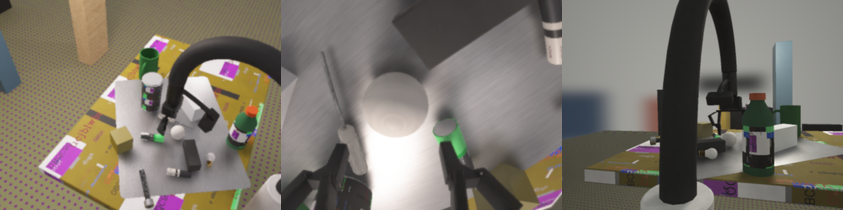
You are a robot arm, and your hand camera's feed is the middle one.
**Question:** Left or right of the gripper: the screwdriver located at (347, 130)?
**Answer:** left

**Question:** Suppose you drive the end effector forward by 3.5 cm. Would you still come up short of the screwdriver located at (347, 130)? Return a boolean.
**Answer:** False

